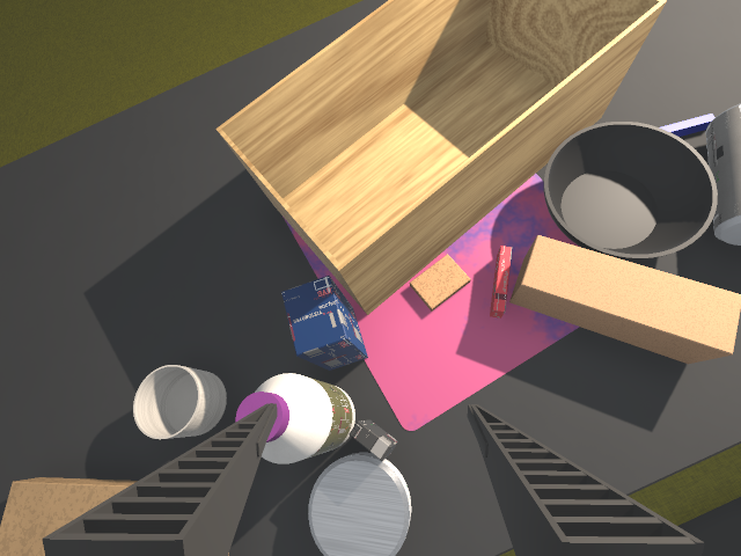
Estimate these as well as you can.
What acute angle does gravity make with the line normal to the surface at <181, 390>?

0 degrees.

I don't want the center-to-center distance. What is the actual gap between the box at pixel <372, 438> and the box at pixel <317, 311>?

5.7 cm.

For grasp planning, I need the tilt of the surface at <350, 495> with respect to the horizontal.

0 degrees.

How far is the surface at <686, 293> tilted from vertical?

90 degrees.

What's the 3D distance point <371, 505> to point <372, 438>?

6.2 cm.

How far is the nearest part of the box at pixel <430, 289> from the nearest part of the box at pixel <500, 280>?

2.3 cm.

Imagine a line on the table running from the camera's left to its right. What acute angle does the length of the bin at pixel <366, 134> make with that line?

39 degrees.

